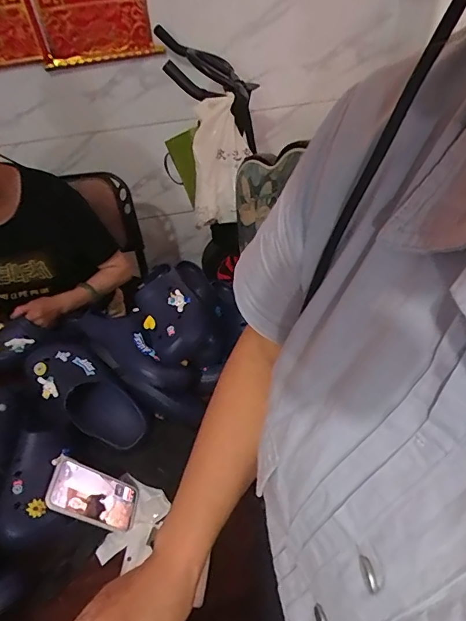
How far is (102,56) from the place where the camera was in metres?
1.501

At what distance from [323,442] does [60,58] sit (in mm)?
1653

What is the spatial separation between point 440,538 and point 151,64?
1.686m

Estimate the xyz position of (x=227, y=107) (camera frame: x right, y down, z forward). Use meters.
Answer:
(-0.015, -0.570, 1.174)

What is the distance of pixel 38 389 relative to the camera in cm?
81.2

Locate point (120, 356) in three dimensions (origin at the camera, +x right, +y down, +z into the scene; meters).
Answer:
(-0.237, 0.097, 0.883)

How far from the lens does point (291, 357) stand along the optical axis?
25.4 cm

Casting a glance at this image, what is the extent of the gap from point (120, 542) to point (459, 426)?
2.413ft

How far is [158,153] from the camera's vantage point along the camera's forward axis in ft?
5.735

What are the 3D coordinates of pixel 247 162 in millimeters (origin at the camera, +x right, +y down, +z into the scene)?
(29, -306, 864)

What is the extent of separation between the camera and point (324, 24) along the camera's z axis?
1529mm

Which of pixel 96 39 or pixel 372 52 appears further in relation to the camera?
pixel 372 52

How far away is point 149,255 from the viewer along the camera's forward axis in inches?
77.69

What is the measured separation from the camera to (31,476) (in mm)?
694

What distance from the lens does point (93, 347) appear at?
89.2 centimetres

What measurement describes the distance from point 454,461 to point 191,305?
0.709m

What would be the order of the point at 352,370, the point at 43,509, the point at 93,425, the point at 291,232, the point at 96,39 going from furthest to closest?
the point at 96,39, the point at 93,425, the point at 43,509, the point at 291,232, the point at 352,370

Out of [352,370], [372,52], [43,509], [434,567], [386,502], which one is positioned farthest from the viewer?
[372,52]

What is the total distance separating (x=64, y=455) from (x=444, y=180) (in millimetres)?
755

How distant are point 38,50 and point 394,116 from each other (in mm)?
1634

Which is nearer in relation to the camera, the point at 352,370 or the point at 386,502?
the point at 386,502

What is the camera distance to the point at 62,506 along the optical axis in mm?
682

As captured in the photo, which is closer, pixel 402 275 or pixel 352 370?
pixel 402 275
